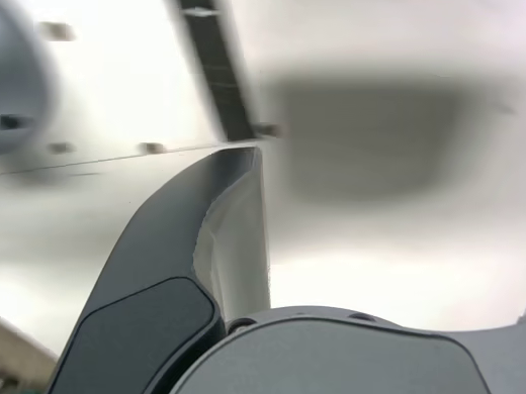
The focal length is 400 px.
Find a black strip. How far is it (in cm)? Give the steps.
Position in the image: (210, 40)
Opposite edges: (193, 46), (224, 36)
Span in the image = sqrt((224 - 193)^2 + (46 - 36)^2) = 33 px
True span ≈ 1.4 cm
Distance from the camera = focal length * true span / span in the image = 400 * 1.4 / 33 = 17.0 cm
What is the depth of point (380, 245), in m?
0.265
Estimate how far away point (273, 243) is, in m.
0.269
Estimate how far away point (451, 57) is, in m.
0.165
